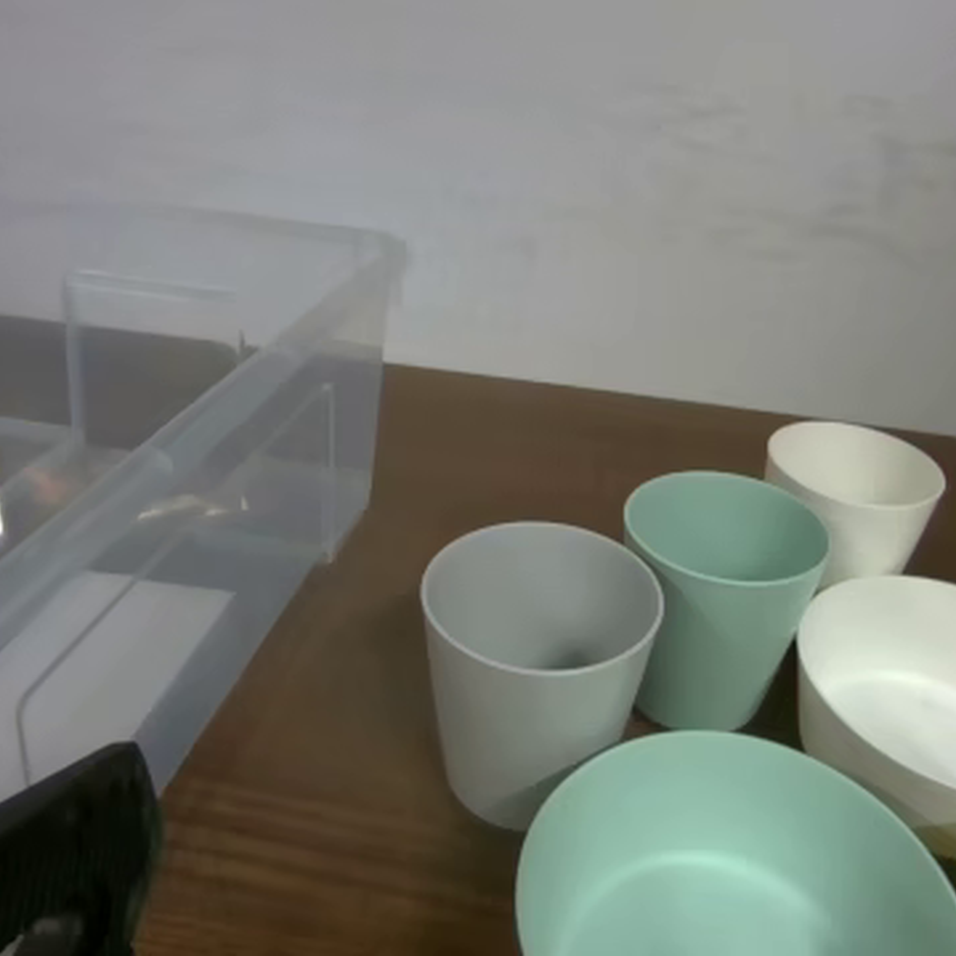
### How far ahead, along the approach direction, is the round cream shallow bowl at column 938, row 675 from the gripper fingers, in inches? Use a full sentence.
Moving straight along its axis, the tool tip reaches the level of the round cream shallow bowl at column 938, row 675 after 9.0 in.

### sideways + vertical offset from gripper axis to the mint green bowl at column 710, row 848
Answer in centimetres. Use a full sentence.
The alignment correction needed for the mint green bowl at column 710, row 848 in the end effector's frame is 4.5 cm to the right and 15.4 cm down.

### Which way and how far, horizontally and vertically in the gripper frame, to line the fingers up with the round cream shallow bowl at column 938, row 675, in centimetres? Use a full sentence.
The sideways and vertical offset from the gripper's axis to the round cream shallow bowl at column 938, row 675 is 15.7 cm to the right and 15.9 cm down.

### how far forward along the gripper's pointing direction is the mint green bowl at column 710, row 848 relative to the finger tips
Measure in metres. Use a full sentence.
The along-axis distance from the fingertips to the mint green bowl at column 710, row 848 works out to 0.132 m.

